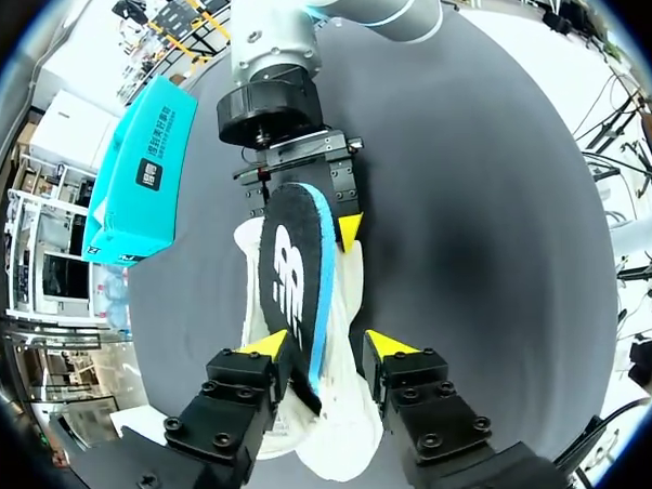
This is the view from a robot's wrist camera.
Prompt: Next, the distance between the surface at 495,92 and the surface at 259,201. Report lengths in inches.
Response: 13.6

Prompt: Is the surface at 478,118 further away from the camera than the surface at 483,317?
Response: Yes.

Prompt: Which is farther away in this picture, the surface at 259,201 or the surface at 185,223?
Response: surface at 185,223

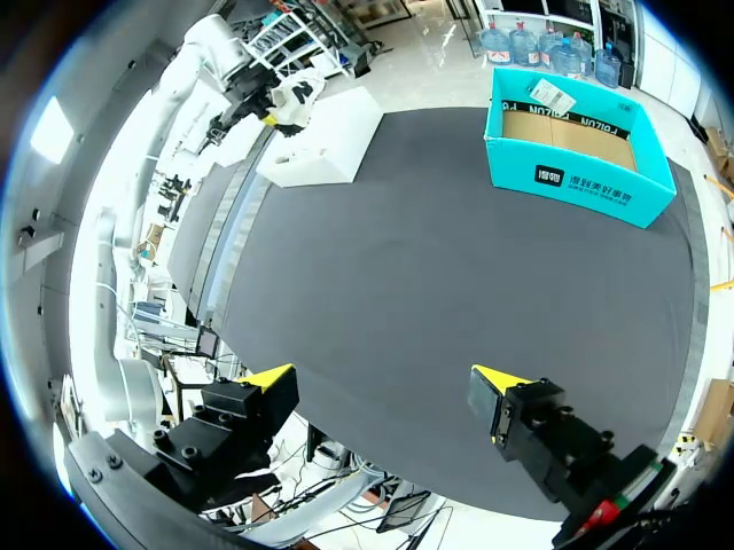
Prompt: Next, the distance between the surface at 556,328 and the surface at 186,289. Report lengths in inches.
Response: 72.3

Prompt: Is the surface at 556,328 further away from the camera than the surface at 303,313?
Response: No.

Prompt: Which is farther away in this picture, the surface at 575,258 or the surface at 374,300?
Response: surface at 374,300

